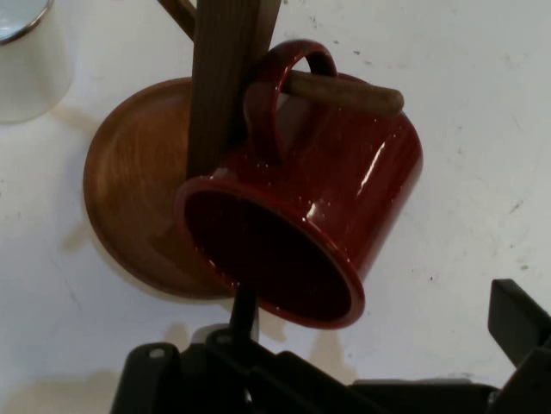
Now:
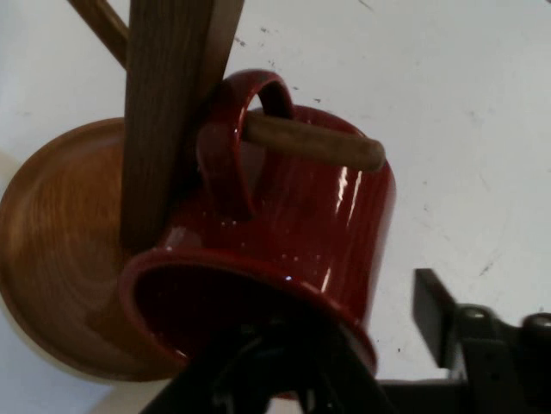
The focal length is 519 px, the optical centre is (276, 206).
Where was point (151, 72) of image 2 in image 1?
[213, 43]
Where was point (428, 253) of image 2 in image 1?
[460, 192]
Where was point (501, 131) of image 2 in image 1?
[537, 75]
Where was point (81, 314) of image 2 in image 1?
[158, 246]
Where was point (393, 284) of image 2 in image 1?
[426, 221]
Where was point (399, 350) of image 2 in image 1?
[431, 278]
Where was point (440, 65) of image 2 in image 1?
[478, 12]
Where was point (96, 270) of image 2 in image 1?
[168, 211]
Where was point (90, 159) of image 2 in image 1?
[157, 116]
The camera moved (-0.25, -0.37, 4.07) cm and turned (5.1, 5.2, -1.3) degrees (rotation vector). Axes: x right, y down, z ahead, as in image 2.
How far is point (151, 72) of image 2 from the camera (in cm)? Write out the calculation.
In image 1: (213, 43)
Lens distortion: small
Without the rotation = (213, 43) rotated by (-5.1, -5.2, 1.3) degrees = (170, 89)
Shift in x = 170 − 151 = 19 px
Pixels from centre = 170 − 276 = -106 px
Depth = (focal length × move right − pixels from centre × move ahead) ÷ shift = (519 × (-0.25) − (-106) × 4.07) ÷ 19 = (-129.75 − (-431.42)) ÷ 19 = 301.67 ÷ 19 = 15.9 cm
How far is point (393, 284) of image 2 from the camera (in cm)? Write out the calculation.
In image 1: (426, 221)
Lens distortion: small
Without the rotation = (426, 221) rotated by (-5.1, -5.2, 1.3) degrees = (376, 270)
Shift in x = 376 − 393 = -17 px
Pixels from centre = 376 − 276 = 100 px
Depth = (focal length × move right − pixels from centre × move ahead) ÷ shift = (519 × (-0.25) − 100 × 4.07) ÷ (-17) = (-129.75 − 407) ÷ (-17) = -536.75 ÷ (-17) = 31.6 cm
